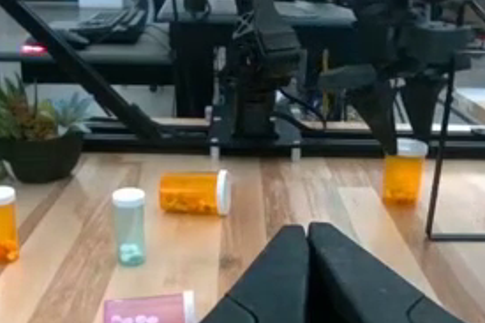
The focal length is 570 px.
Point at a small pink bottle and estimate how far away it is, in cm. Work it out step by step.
Position in the image: (157, 313)
Endpoints: (102, 315), (195, 309)
Apparent size = √((195 - 102)² + (315 - 309)²) = 93 px
Real size ≈ 7.0 cm
Depth = focal length × real size / apparent size = 570 × 7.0 / 93 = 42.9 cm
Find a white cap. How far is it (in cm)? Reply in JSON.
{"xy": [0, 195], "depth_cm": 50.2}
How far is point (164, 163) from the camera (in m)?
0.77
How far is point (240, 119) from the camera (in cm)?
78.3
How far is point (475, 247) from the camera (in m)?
0.57
